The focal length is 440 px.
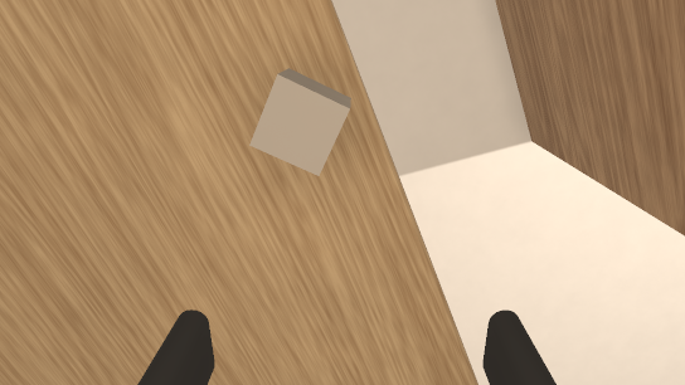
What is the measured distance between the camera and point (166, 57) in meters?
0.251

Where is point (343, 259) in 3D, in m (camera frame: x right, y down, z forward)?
(0.001, 0.045, 0.291)

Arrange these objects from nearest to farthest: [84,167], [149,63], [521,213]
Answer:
[149,63] → [84,167] → [521,213]

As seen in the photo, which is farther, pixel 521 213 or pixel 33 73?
pixel 521 213

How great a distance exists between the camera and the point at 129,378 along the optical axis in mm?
331

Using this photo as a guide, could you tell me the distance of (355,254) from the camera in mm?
290

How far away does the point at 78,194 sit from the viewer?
281 millimetres

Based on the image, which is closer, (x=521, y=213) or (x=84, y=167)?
(x=84, y=167)

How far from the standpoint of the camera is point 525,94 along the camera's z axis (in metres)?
0.962

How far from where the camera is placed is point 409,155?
106.0 centimetres

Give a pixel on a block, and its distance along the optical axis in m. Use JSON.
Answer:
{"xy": [301, 121], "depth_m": 0.222}

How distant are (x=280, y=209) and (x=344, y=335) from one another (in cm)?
10.5

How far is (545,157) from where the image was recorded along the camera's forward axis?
1.051 m

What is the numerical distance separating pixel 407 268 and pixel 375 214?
0.148 ft

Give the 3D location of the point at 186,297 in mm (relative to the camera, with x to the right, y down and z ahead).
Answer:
(-107, 73, 305)

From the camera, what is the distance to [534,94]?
906 millimetres

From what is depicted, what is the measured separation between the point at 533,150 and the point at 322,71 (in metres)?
0.925

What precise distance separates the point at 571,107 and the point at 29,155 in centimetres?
76.4
